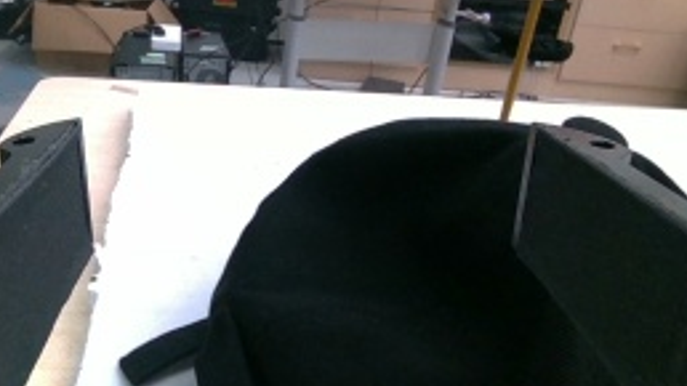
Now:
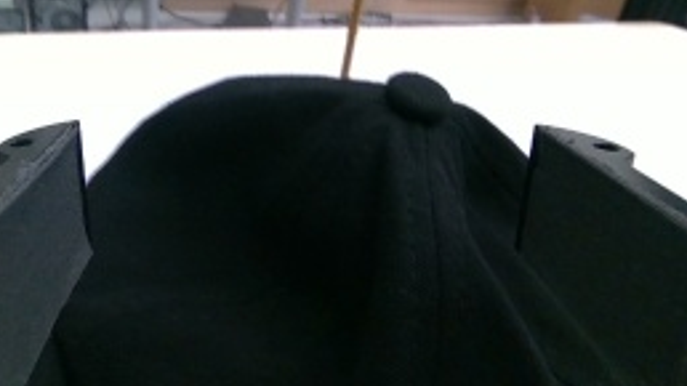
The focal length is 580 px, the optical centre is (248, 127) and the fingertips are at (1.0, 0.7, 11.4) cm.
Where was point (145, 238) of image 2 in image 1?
[313, 256]
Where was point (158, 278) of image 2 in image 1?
[326, 291]
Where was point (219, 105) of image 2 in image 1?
[392, 140]
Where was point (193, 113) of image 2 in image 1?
[366, 147]
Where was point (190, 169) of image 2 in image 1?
[357, 199]
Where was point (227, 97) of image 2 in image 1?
[400, 134]
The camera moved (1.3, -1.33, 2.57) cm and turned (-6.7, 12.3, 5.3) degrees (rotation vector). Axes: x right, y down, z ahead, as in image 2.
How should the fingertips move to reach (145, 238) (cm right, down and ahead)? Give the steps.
Same point in image 1: (313, 256)
Lens distortion: small
With the camera's turn undone = (313, 256) rotated by (6.7, -12.3, -5.3) degrees = (196, 185)
Shift in y = 185 - 238 = -53 px
Pixels from centre = 185 - 127 = 58 px
Depth = (focal length × move down - pixels from centre × move ahead) / shift = (580 × (-1.33) - 58 × 2.57) / (-53) = (-771.4 - 149.06) / (-53) = -920.46 / (-53) = 17.4 cm
Right of the camera = (x - centre x) × depth / focal length = (145 - 248) × 17.4 / 580 = -3.1 cm
Down from the camera = (y - centre y) × depth / focal length = (238 - 127) × 17.4 / 580 = 3.3 cm
From the fingertips = (right, down, depth) - fingertips = (-3.1, 3.3, 17.4) - (1.0, 0.7, 11.4) = (-4.1, 2.6, 6.0) cm
Would closing now pinch that exact spot? no
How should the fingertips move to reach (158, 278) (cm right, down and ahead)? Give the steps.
Same point in image 1: (326, 291)
Lens distortion: small
With the camera's turn undone = (326, 291) rotated by (6.7, -12.3, -5.3) degrees = (212, 217)
Shift in y = 217 - 278 = -61 px
Pixels from centre = 217 - 127 = 90 px
Depth = (focal length × move down - pixels from centre × move ahead) / shift = (580 × (-1.33) - 90 × 2.57) / (-61) = (-771.4 - 231.3) / (-61) = -1002.7 / (-61) = 16.4 cm
Right of the camera = (x - centre x) × depth / focal length = (158 - 248) × 16.4 / 580 = -2.5 cm
Down from the camera = (y - centre y) × depth / focal length = (278 - 127) × 16.4 / 580 = 4.3 cm
From the fingertips = (right, down, depth) - fingertips = (-2.5, 4.3, 16.4) - (1.0, 0.7, 11.4) = (-3.5, 3.6, 5.0) cm
Would closing now pinch that exact spot? no
